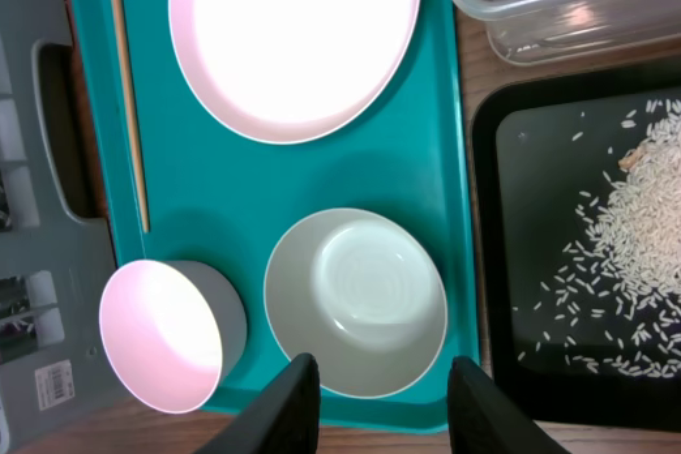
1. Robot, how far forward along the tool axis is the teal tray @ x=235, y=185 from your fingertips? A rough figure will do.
About 24 cm
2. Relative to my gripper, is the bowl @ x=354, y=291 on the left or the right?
Left
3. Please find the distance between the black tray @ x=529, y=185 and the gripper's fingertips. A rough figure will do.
About 20 cm
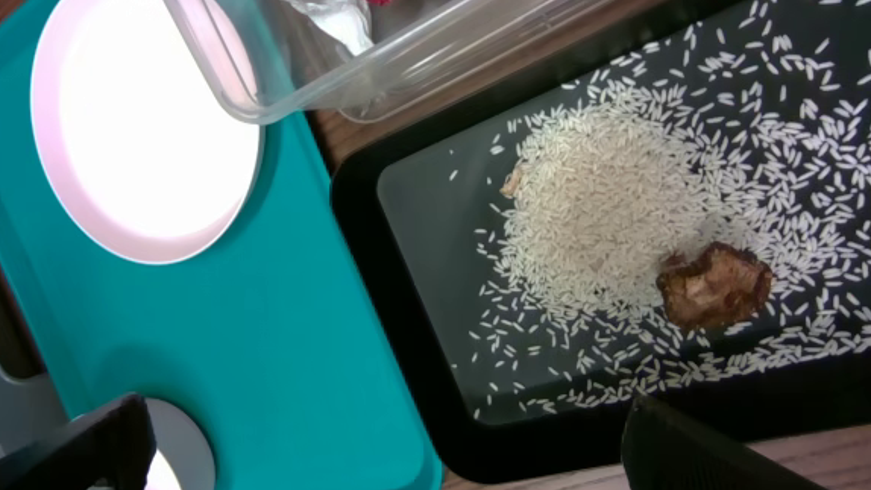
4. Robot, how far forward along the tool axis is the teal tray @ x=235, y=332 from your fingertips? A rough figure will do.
About 21 cm
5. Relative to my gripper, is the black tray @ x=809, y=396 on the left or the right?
Right
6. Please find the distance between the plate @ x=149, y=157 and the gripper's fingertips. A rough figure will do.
About 30 cm
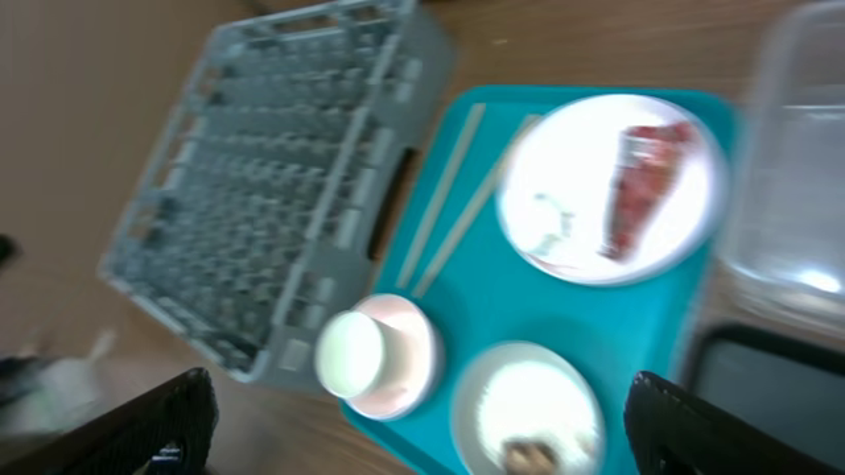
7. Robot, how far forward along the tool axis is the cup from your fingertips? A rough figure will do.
About 24 cm
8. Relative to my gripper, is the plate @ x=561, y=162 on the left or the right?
Right
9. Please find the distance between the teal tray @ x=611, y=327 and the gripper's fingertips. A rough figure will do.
About 32 cm
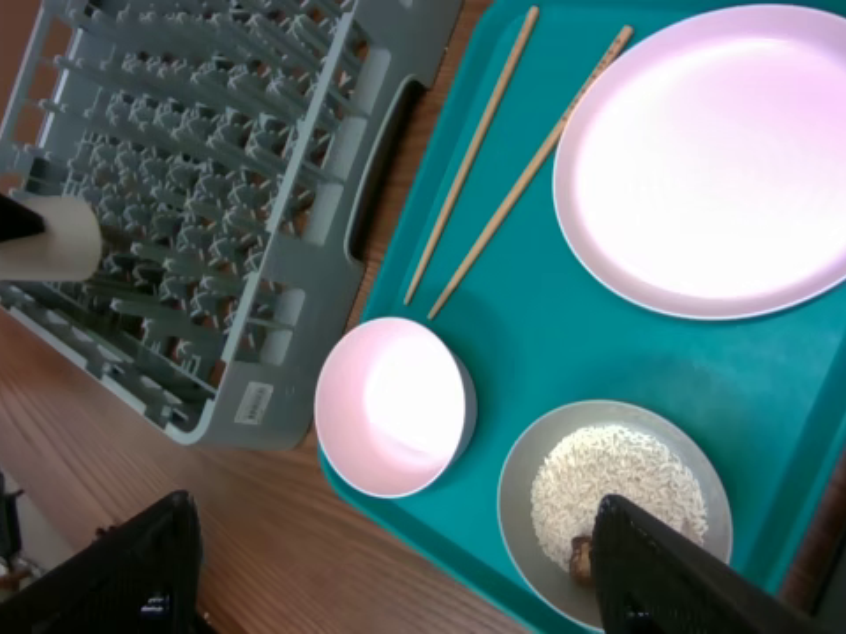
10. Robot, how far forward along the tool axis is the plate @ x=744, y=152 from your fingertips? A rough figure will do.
About 27 cm
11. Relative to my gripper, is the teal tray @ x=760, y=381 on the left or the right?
Right
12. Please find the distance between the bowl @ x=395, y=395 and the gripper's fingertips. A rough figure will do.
About 33 cm
